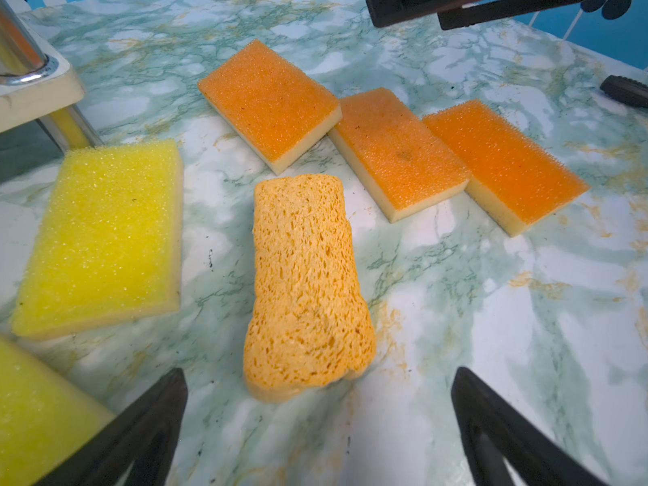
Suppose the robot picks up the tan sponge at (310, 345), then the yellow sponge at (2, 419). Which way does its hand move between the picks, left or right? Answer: Left
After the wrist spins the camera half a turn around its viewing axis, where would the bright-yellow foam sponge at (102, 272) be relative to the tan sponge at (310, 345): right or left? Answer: Right
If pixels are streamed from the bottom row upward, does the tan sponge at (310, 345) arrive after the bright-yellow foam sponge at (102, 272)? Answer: No
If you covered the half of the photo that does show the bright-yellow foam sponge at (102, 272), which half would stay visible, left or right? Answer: Right
